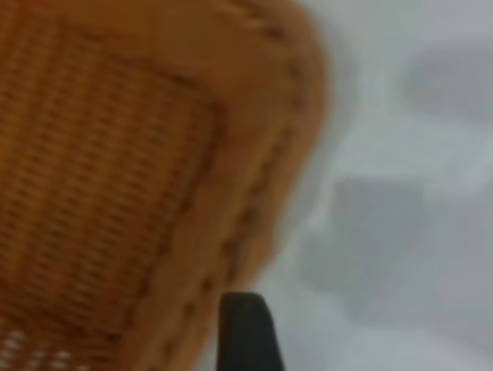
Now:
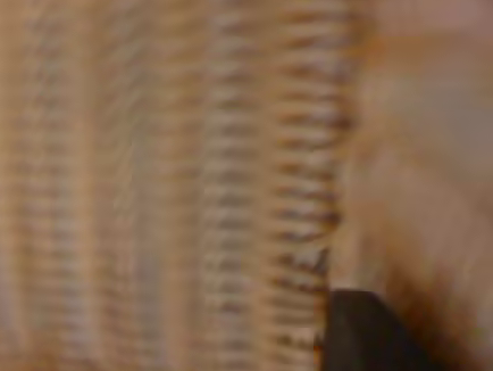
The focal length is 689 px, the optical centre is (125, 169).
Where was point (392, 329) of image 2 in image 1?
on the gripper
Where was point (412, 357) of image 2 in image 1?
on the gripper
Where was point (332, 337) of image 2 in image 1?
on the gripper
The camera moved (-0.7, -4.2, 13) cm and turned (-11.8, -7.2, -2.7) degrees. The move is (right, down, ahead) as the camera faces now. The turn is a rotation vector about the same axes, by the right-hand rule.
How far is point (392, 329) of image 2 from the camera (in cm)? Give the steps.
Match in image 1: it moves with the camera, so can't triangulate
Depth ≈ 10.8 cm
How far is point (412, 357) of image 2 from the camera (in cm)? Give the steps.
Match in image 1: it moves with the camera, so can't triangulate
Depth ≈ 10.1 cm
